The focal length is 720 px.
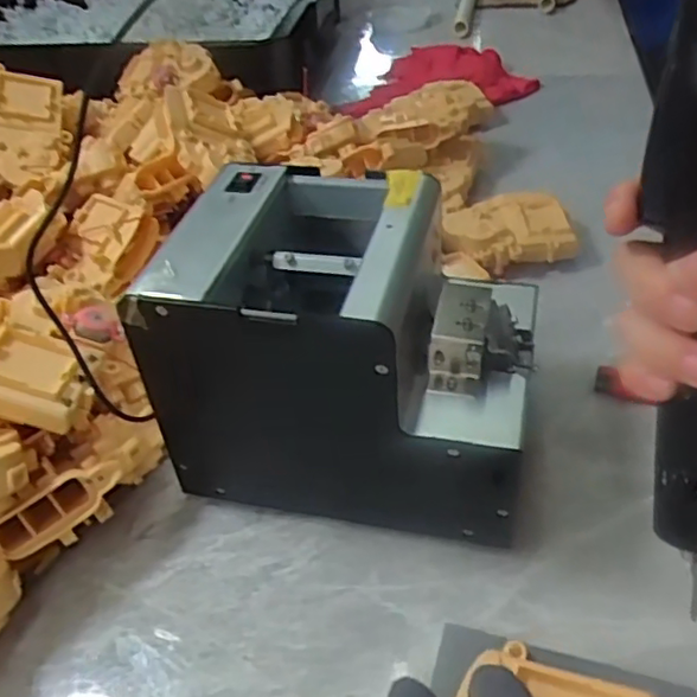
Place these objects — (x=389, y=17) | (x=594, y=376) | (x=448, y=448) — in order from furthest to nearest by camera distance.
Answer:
(x=389, y=17)
(x=594, y=376)
(x=448, y=448)

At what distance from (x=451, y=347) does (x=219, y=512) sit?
0.162m

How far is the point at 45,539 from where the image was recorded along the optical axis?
0.356m

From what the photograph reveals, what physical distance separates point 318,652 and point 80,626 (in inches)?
4.75

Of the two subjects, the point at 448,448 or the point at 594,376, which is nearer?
the point at 448,448

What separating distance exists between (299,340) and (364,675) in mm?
156

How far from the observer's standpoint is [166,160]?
54.9cm

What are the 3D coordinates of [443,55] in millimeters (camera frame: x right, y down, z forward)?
(109, -336, 819)

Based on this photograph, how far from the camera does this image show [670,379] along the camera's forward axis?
246 mm

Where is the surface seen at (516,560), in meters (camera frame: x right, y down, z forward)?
(0.085, 0.107, 0.364)

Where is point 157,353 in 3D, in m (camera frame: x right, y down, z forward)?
(-0.089, 0.002, 0.333)

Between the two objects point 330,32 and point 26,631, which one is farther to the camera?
point 330,32

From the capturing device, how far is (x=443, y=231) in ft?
1.723

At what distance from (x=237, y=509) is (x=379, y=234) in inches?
6.87

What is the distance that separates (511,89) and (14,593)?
26.65 inches

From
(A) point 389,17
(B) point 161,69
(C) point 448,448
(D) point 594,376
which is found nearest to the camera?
(C) point 448,448

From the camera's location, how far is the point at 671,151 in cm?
23.5

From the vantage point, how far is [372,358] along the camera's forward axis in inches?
11.73

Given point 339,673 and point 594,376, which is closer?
point 339,673

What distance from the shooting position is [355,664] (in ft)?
1.086

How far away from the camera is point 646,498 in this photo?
38.3 cm

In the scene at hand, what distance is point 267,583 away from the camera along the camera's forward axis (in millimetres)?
366

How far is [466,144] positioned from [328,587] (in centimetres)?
42.0
